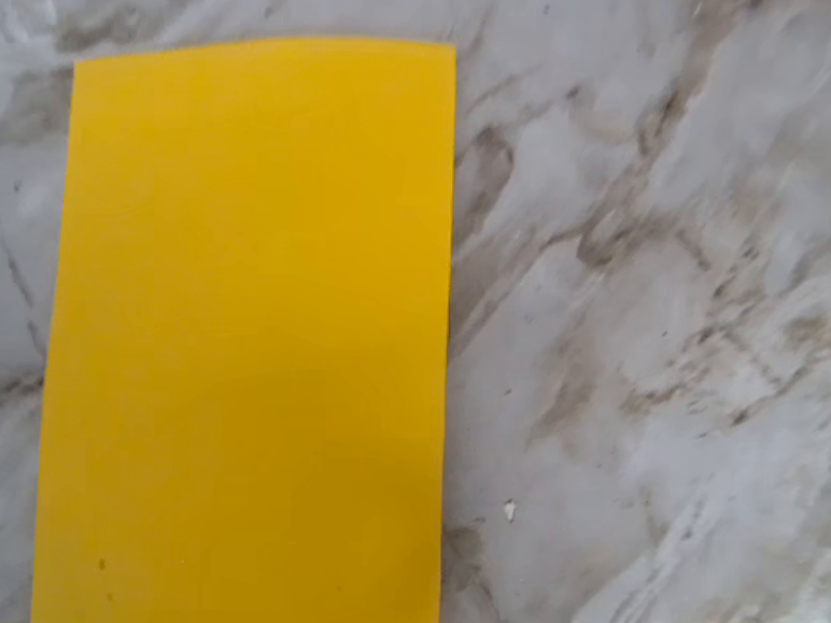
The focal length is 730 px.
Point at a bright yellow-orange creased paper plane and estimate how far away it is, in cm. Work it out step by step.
Location: (238, 533)
Edge pixels: (38, 512), (440, 523)
Span in the image = sqrt((440 - 38)^2 + (523 - 512)^2) = 402 px
Physical span ≈ 9.6 cm
Distance = focal length * physical span / span in the image = 730 * 9.6 / 402 = 17.4 cm
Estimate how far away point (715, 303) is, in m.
0.17
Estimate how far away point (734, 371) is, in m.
0.17
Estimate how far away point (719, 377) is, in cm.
16.6
